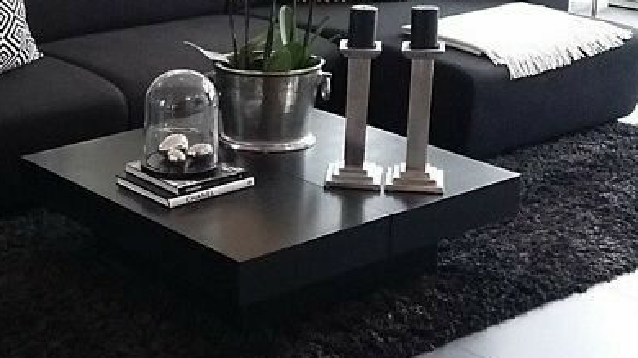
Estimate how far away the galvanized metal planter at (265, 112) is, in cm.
323.0
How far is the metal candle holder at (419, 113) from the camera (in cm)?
294.1
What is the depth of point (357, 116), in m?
2.975
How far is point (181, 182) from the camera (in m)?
2.961
